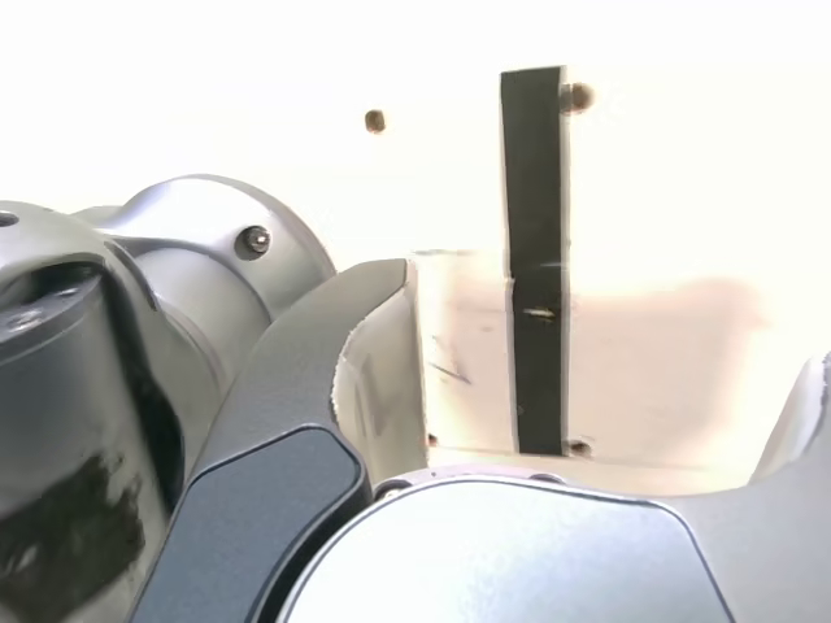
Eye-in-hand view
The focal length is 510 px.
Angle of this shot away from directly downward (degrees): 31
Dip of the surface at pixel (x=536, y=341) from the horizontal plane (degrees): 0
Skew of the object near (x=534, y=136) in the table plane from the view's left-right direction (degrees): 83
